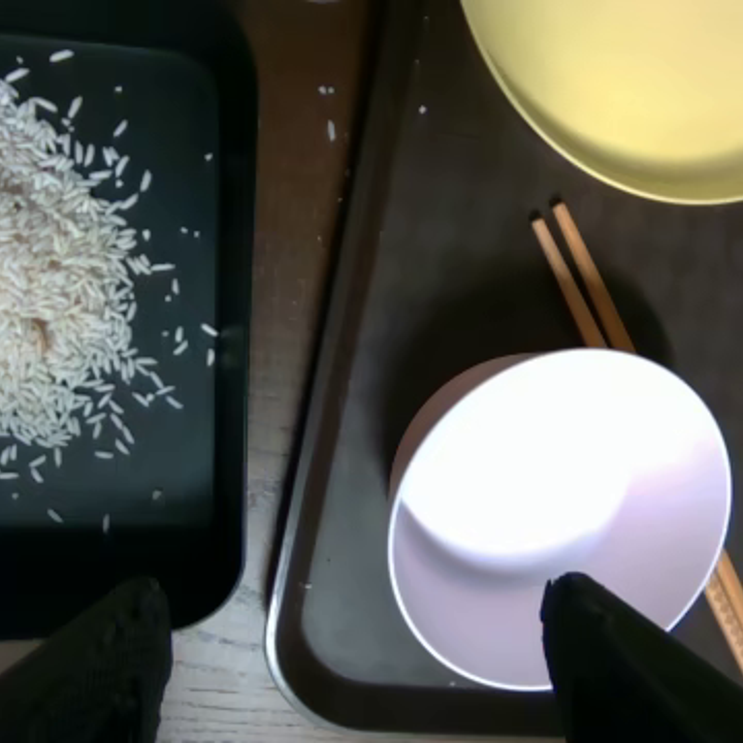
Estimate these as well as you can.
### How far apart are the jaw tips and the white bowl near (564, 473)? A rough figure will do.
19 cm

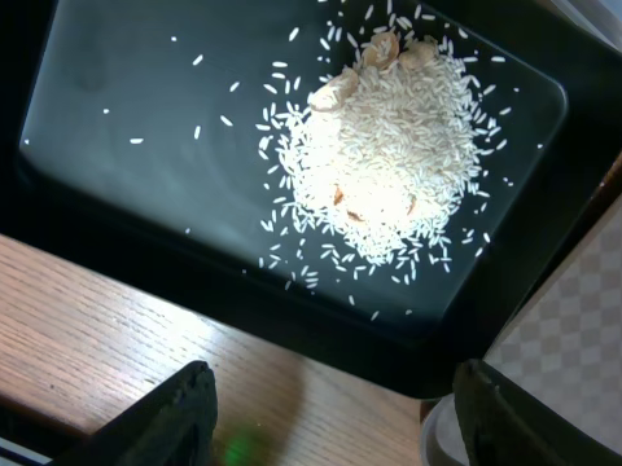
### How far apart are the jaw tips and the black tray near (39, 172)? A rough figure will do.
20 cm

